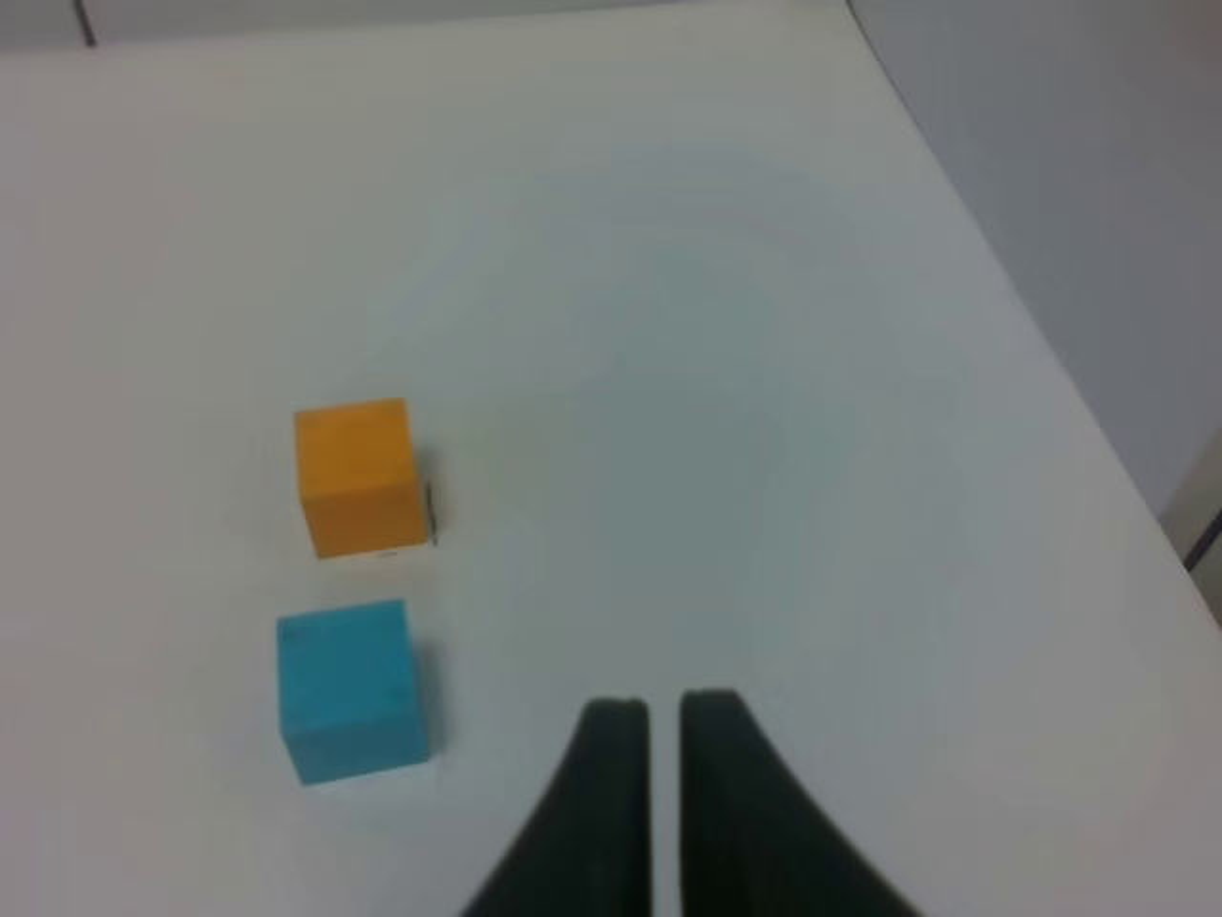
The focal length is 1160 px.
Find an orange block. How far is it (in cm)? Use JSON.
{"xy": [358, 488], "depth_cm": 41.0}
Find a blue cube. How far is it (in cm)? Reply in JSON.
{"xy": [350, 702], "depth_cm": 35.9}
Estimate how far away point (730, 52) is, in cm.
67.4
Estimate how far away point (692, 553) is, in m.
0.45
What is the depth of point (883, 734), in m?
0.40
